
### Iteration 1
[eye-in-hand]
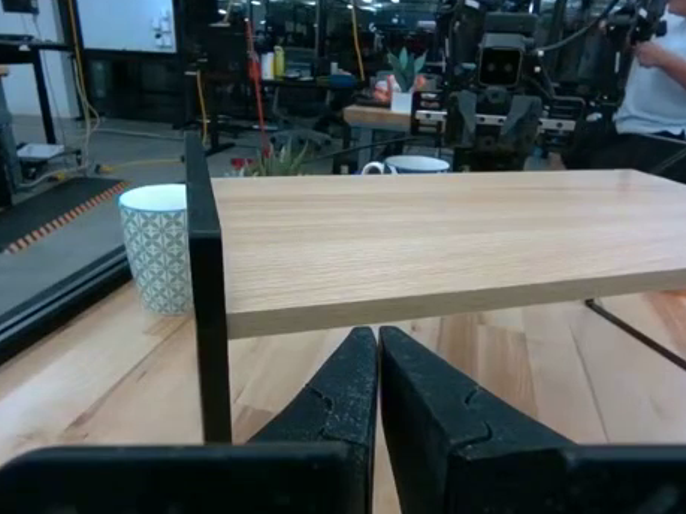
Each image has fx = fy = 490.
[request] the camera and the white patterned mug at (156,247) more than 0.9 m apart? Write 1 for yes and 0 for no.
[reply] 0

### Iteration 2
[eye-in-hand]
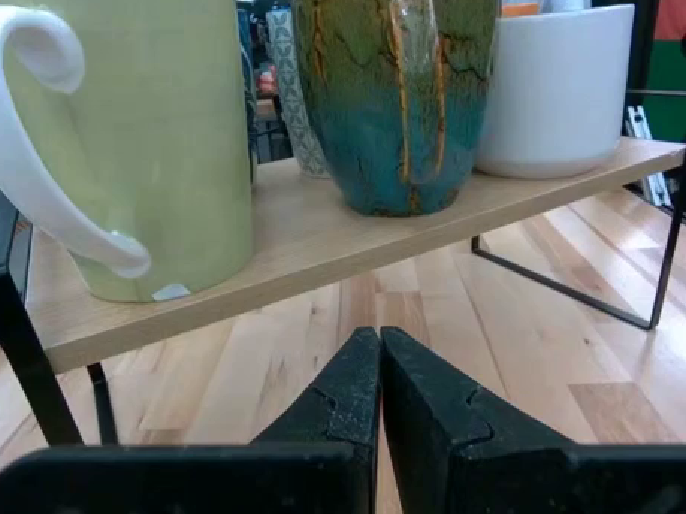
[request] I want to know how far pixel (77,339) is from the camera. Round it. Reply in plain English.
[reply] Its depth is about 0.2 m.
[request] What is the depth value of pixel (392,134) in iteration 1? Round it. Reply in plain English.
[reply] Estimated at 2.1 m.
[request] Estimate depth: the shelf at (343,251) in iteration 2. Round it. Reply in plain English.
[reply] It's 0.2 m away.
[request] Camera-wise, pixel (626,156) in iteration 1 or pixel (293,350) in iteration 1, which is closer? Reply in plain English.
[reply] The nearer one is pixel (293,350) in iteration 1.
